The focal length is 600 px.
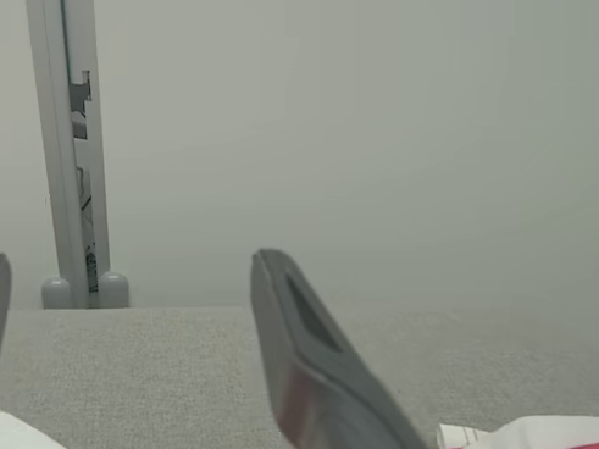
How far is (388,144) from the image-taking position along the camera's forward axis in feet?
2.469

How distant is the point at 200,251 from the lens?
30.05 inches

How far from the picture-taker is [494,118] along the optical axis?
76.7cm

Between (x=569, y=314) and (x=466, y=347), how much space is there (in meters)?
0.491

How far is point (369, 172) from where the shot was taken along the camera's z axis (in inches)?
30.01

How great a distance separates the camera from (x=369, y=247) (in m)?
0.804

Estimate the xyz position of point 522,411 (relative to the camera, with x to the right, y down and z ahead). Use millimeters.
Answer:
(124, 109, 399)

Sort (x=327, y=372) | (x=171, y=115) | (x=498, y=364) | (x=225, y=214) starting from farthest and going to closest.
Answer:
(x=225, y=214) > (x=171, y=115) > (x=498, y=364) > (x=327, y=372)

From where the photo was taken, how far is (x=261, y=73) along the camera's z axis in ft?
2.248

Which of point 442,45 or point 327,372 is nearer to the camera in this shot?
point 327,372

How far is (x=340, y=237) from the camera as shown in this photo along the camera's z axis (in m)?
0.791

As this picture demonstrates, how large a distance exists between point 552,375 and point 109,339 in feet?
0.955

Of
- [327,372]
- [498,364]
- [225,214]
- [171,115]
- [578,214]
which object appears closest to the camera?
[327,372]

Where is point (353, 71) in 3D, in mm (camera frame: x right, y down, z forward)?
(54, -169, 707)

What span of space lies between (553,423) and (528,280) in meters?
0.561

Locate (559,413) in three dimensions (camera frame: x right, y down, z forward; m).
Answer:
(0.145, 0.110, 0.405)

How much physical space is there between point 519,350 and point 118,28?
1.572 ft

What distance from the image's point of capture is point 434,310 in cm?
51.2

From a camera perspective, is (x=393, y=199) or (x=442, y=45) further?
(x=393, y=199)

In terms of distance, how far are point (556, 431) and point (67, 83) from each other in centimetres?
55.4

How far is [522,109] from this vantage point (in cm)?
76.8

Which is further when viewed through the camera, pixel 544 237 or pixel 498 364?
pixel 544 237

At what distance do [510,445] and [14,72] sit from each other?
573mm
